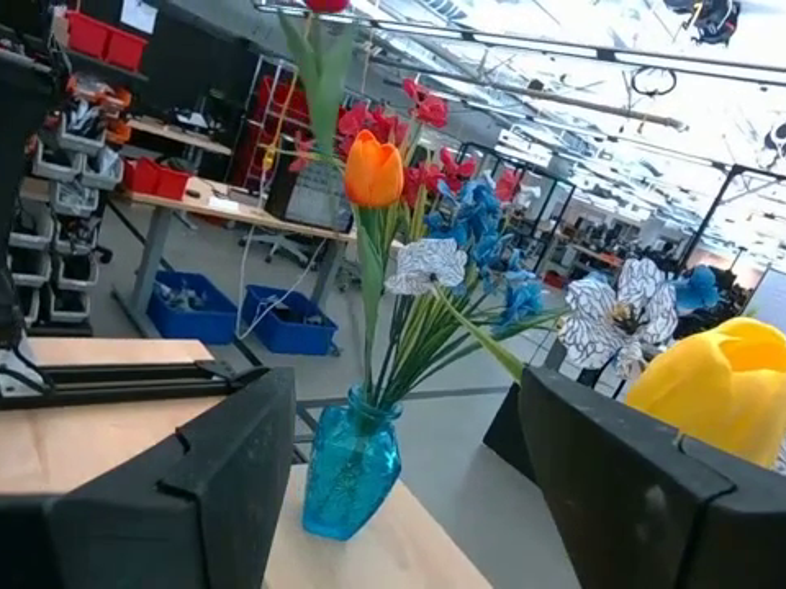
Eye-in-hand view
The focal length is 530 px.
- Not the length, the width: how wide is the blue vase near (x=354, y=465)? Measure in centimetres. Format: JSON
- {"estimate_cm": 7.1}
